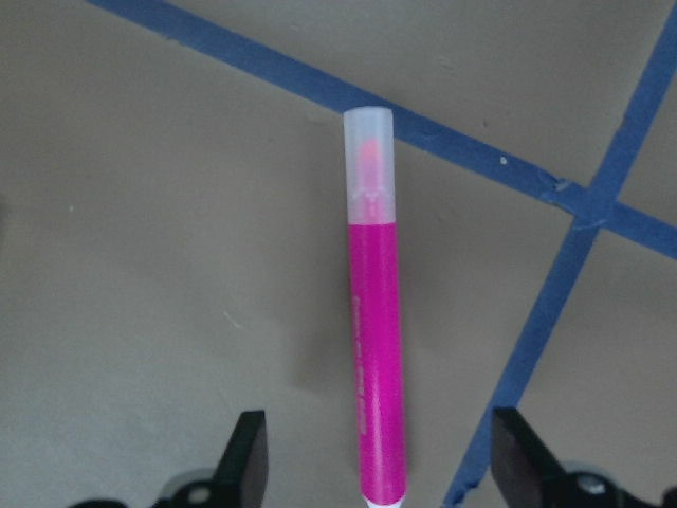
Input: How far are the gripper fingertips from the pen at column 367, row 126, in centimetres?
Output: Distance from the claw tips to the pen at column 367, row 126 is estimated at 9.8 centimetres.
